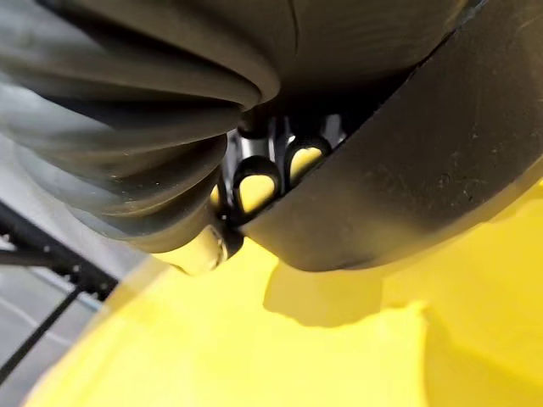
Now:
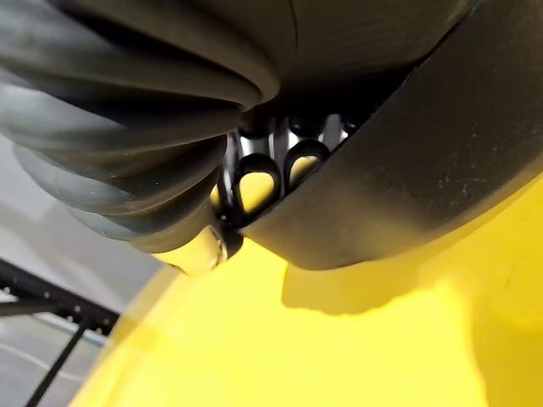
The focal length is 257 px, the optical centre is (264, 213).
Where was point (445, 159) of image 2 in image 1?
on the gripper
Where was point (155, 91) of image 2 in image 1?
on the gripper
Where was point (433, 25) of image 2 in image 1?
on the gripper
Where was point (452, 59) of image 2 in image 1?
on the gripper
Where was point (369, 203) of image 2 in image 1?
moved
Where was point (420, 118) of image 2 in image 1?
on the gripper
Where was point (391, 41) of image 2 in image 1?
on the gripper
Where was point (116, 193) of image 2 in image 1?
on the gripper
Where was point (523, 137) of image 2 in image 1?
on the gripper
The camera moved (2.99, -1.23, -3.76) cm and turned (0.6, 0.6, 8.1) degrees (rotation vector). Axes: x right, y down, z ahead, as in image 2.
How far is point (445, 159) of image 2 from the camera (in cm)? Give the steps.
Match in image 1: it moves with the camera, so can't triangulate
Depth ≈ 7.0 cm
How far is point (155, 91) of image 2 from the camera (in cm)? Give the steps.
Match in image 1: it moves with the camera, so can't triangulate
Depth ≈ 4.9 cm
